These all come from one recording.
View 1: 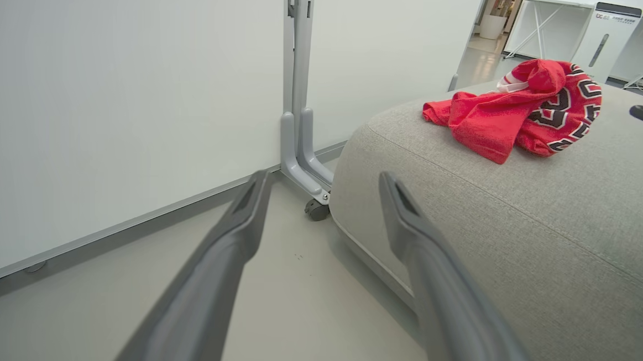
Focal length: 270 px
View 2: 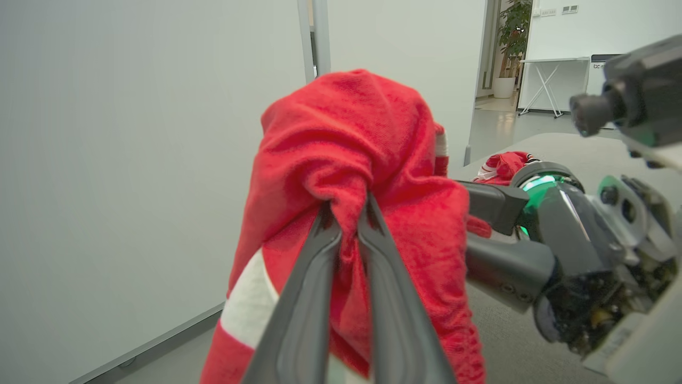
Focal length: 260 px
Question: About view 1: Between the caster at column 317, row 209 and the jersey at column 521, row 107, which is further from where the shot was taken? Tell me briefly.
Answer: The caster, I'd say.

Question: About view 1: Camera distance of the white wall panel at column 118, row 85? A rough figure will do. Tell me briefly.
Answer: That's 17 inches.

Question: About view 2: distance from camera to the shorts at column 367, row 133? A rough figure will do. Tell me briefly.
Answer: Close to 4 inches.

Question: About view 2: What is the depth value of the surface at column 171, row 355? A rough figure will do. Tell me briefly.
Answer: Maybe 25 inches.

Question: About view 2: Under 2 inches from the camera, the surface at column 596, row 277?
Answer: no

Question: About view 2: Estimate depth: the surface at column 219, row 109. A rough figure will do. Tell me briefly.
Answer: I'd say 22 inches.

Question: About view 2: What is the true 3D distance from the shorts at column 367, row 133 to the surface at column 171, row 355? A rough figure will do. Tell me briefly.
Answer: That's roughly 32 inches.

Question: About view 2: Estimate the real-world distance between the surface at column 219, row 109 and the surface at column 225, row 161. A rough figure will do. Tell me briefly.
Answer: Approximately 5 inches.

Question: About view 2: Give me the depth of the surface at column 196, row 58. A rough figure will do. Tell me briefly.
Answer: Somewhere near 20 inches.

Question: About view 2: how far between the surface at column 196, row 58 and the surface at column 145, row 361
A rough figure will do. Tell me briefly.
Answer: The distance is about 29 inches.

